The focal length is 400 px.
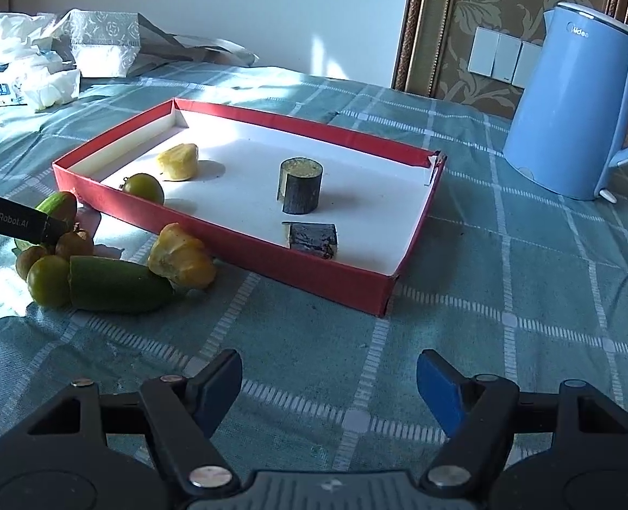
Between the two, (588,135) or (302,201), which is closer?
(302,201)

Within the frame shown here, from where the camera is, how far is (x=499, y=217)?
36.7cm

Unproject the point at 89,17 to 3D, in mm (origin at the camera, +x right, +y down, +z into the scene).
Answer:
(-403, -423, 552)

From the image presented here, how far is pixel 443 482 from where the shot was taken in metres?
0.054

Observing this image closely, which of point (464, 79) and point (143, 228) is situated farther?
point (464, 79)

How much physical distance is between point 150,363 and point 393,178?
27.6 cm

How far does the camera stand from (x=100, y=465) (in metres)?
0.054

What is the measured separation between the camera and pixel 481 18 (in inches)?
23.33

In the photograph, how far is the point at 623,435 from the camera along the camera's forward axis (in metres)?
0.054

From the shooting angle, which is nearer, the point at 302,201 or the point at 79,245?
the point at 79,245

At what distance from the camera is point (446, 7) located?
23.41 inches

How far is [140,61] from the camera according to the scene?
0.609 metres

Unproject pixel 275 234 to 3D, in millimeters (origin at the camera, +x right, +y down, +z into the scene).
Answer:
(-29, -16, 308)

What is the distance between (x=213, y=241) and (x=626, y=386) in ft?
1.019

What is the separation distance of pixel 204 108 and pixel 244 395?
34.7 cm

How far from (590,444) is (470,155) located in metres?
0.470

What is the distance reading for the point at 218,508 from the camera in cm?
4.9
